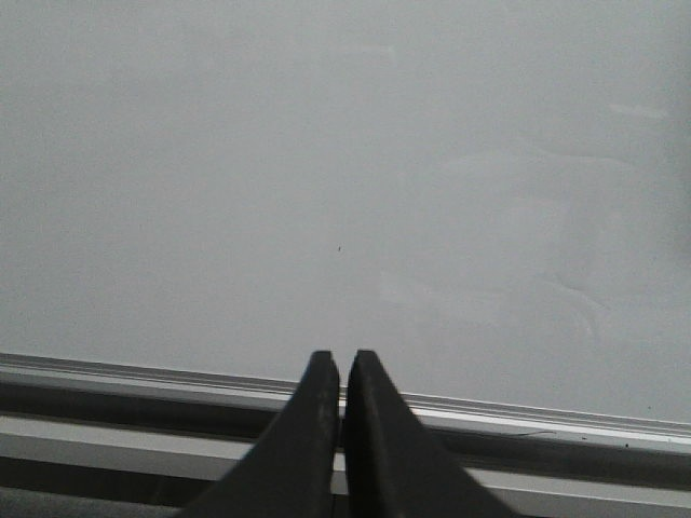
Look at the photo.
farther item, the surface at column 454, row 486 vs the board near column 325, row 162 = the board near column 325, row 162
closest to lens, the surface at column 597, row 494 or the surface at column 121, row 190 = the surface at column 121, row 190
spatial distance the board near column 325, row 162 to the surface at column 597, row 494 = 0.253 meters
the surface at column 121, row 190 distance from the surface at column 132, row 390 = 0.112 meters
measured depth of the surface at column 429, row 27 = 0.248 meters
true distance the surface at column 22, row 225 to the surface at column 64, row 291 = 0.041 meters
